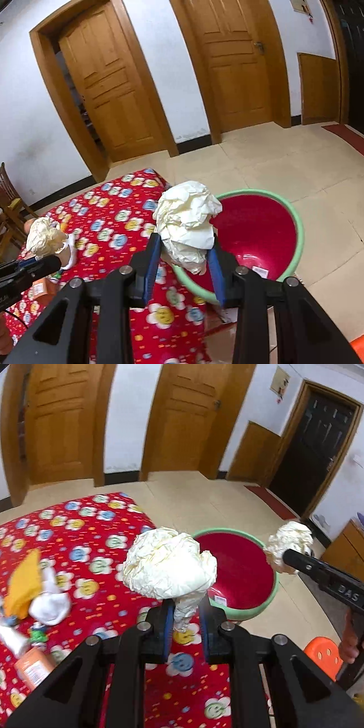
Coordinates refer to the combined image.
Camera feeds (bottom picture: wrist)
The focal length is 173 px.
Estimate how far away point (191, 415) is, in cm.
144.0
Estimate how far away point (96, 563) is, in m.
0.26
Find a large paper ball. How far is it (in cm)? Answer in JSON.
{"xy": [169, 567], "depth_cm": 9.2}
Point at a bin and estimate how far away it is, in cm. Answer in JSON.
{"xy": [246, 612], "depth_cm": 29.6}
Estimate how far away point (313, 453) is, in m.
1.61
